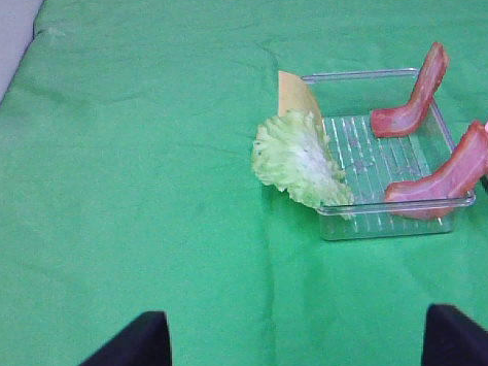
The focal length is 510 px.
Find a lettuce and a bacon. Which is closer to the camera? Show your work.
Lettuce: at (291, 159), depth ≈ 43.6 cm
Bacon: at (399, 121), depth ≈ 54.6 cm
Compare the depths: 43.6 < 54.6
Closer to the camera: lettuce
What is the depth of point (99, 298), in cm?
41.3
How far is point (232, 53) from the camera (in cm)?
65.1
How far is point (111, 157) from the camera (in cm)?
52.4
